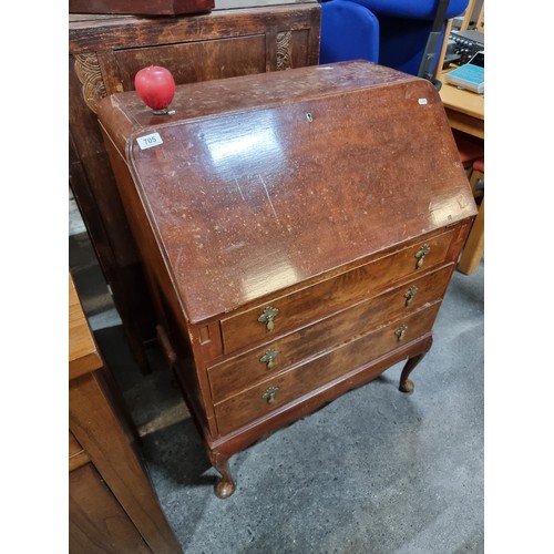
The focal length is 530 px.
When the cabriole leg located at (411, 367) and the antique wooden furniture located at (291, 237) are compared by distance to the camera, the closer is the antique wooden furniture.
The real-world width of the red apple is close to 3.1 inches.
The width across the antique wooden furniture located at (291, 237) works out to 28.1 inches.
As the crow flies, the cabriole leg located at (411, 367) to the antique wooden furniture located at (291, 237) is 30.8 inches.
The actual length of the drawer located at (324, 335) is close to 23.7 inches.
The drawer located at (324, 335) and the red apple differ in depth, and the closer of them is the red apple.
